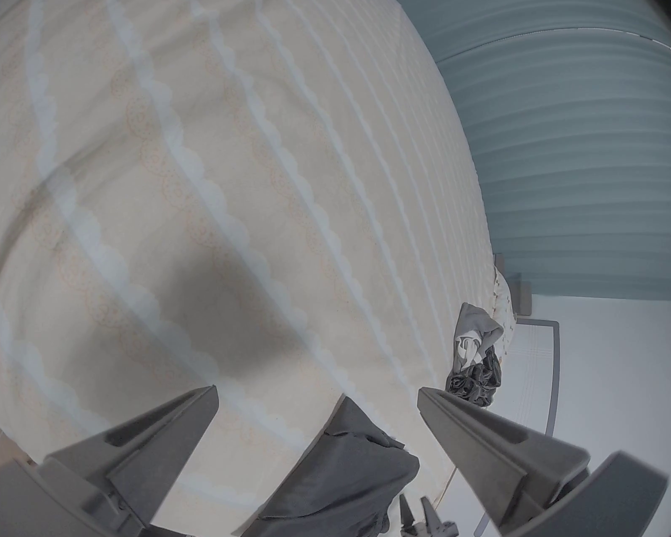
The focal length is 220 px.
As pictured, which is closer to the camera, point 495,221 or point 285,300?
point 285,300

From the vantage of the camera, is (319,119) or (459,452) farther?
(319,119)

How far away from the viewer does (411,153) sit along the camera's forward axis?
1.189 ft

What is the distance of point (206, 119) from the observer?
0.414ft

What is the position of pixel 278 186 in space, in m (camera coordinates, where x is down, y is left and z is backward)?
(-0.068, 0.046, -0.170)

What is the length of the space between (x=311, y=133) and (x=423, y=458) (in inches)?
28.40

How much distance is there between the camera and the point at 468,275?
2.090 ft

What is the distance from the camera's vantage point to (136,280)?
95mm

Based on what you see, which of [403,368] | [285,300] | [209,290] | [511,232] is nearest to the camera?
[209,290]

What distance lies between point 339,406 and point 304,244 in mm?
175

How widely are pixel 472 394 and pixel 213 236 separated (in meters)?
0.629

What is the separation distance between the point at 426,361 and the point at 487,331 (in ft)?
0.906

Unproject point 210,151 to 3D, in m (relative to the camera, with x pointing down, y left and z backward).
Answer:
(-0.085, 0.086, -0.130)

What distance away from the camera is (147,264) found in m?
0.101

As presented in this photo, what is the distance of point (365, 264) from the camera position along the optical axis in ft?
0.807

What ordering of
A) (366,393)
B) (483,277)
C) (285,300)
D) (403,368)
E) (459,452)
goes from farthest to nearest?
(483,277)
(403,368)
(366,393)
(285,300)
(459,452)

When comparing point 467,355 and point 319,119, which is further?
point 467,355

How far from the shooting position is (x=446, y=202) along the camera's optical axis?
1.623 feet

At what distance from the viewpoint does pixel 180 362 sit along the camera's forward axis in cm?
10.9

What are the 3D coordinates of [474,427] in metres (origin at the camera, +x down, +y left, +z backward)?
(0.049, -0.046, -0.053)

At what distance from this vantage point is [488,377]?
0.494m

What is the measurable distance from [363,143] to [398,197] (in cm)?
9.5

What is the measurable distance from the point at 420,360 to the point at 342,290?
0.251 m
